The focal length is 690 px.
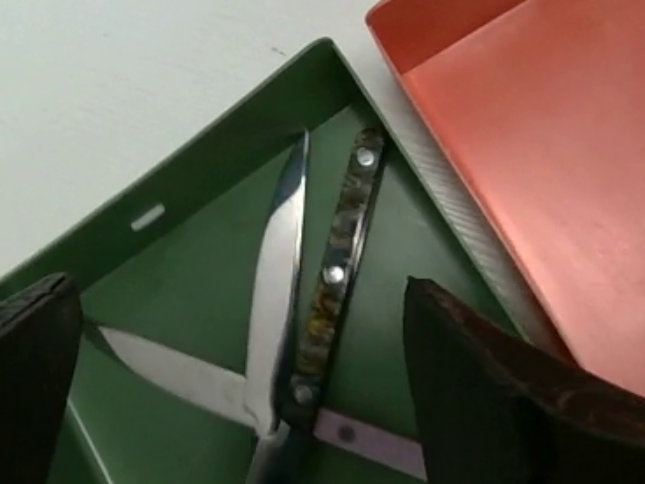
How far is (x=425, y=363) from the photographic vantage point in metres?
0.132

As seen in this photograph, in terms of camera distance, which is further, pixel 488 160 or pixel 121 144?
pixel 121 144

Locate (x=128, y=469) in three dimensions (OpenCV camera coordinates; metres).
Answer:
(-0.082, 0.095, 0.287)

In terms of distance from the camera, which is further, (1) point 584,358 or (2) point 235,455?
(2) point 235,455

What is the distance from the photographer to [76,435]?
0.288 metres

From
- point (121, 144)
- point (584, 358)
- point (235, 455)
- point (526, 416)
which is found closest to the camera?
point (526, 416)

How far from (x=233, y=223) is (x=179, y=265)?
0.097 ft

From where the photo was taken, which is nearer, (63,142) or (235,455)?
(235,455)

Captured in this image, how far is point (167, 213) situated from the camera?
0.265 m

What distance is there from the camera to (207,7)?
0.294 meters

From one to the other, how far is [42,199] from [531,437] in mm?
274

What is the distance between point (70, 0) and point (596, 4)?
226 mm

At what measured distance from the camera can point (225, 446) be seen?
277 mm

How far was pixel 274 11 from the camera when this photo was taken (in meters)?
0.287

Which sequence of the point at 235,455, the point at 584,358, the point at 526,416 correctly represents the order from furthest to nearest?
the point at 235,455 → the point at 584,358 → the point at 526,416

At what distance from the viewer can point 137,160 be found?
0.296m

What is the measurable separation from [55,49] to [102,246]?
112 mm

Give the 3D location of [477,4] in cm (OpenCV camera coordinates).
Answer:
(5.4, -8.3, 24.1)

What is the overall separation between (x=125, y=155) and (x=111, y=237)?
2.19 inches

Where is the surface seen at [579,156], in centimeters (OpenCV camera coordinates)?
(9.2, -3.1, 25.5)

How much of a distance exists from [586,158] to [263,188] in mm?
122

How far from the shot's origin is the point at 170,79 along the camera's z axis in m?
0.295

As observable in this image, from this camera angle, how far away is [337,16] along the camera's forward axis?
280 mm
